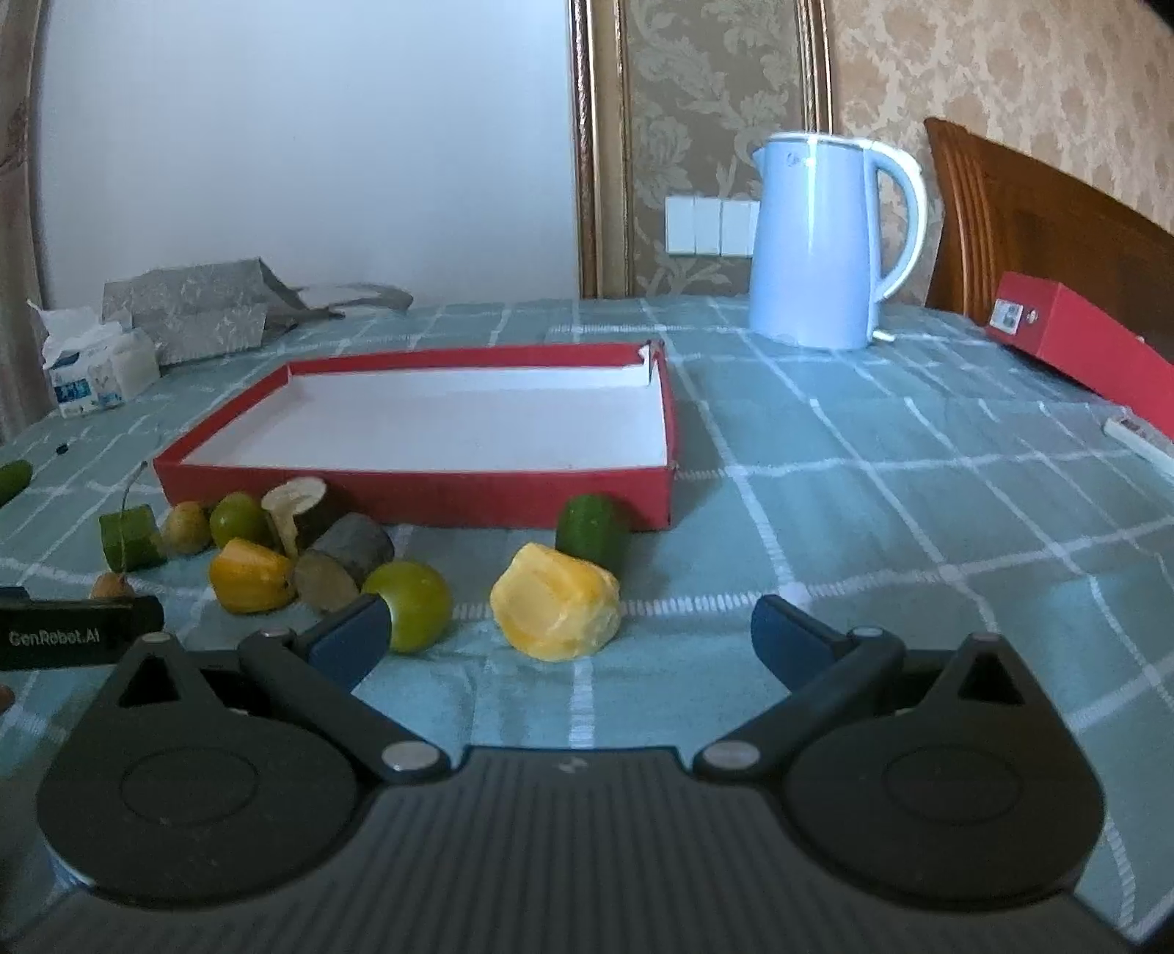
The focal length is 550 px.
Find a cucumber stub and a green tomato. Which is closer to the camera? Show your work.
Cucumber stub: pixel (591, 529), depth ≈ 22.1 cm
Green tomato: pixel (412, 605), depth ≈ 18.7 cm
Compare the depths: 18.7 < 22.1
Closer to the camera: green tomato
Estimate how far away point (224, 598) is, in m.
0.202
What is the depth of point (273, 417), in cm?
40.8
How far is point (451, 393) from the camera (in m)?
0.424
